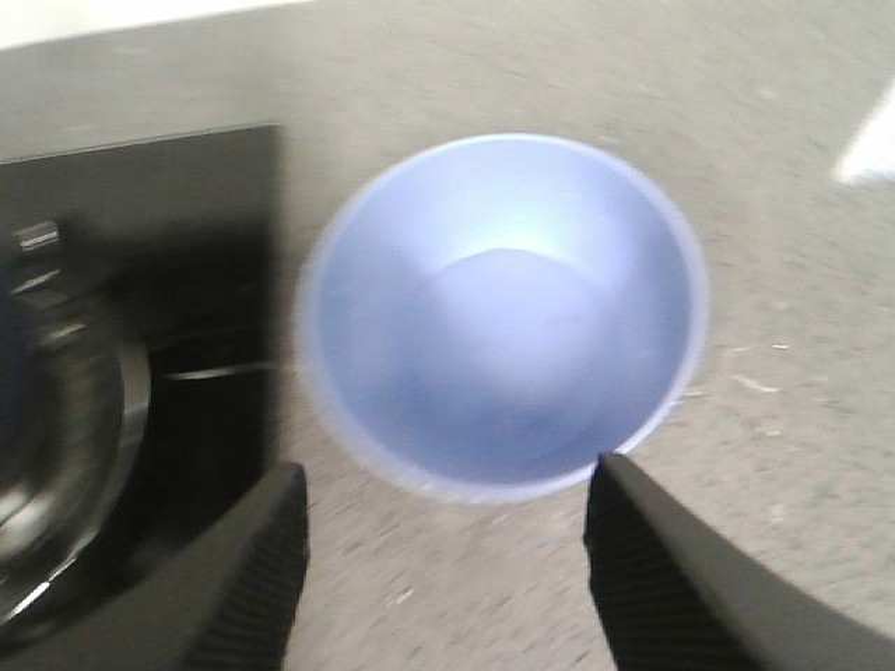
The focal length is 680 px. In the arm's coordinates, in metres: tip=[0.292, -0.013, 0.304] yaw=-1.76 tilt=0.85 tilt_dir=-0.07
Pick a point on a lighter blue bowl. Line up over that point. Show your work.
Lighter blue bowl: pixel (501, 301)
Going straight down, the gripper lands at: (523, 606)
Error right in the picture ~ 0.001 m
Error up in the picture ~ 0.132 m
Picture right, in the arm's axes = (cos(yaw), sin(yaw)) = (cos(-1.76), sin(-1.76)) = (-0.188, -0.982)
Picture up, in the arm's axes = (-sin(yaw), cos(yaw)) = (0.982, -0.188)
Move = error right * picture right + error up * picture up = 0.001 * (-0.188, -0.982) + 0.132 * (0.982, -0.188) = (0.129, -0.026) m
Target = tip + move = (0.292, -0.013) + (0.129, -0.026) = (0.421, -0.039) m
Length of the move = sqrt(0.129**2 + (-0.026)**2) = 0.132 m
Lined up before the move (within 0.02 m)? 0.132 >= 0.02, so no
